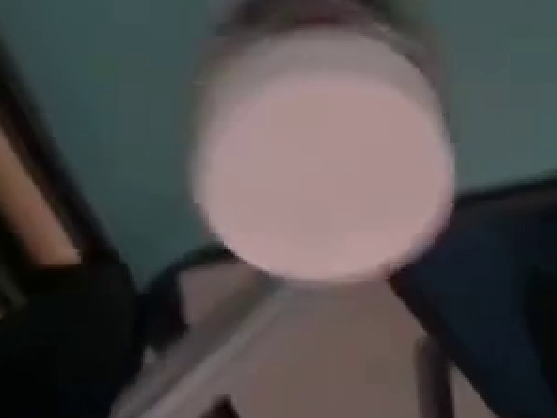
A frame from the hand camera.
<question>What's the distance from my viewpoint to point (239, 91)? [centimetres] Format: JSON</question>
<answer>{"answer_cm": 12.7}</answer>
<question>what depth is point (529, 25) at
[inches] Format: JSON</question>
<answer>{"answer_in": 8.6}</answer>
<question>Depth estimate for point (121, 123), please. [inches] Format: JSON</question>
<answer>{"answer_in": 9.9}</answer>
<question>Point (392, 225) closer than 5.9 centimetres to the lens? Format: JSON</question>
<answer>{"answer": false}</answer>
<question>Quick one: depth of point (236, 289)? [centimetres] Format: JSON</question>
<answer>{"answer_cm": 25.4}</answer>
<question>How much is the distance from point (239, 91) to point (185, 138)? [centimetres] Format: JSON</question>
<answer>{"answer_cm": 13.3}</answer>
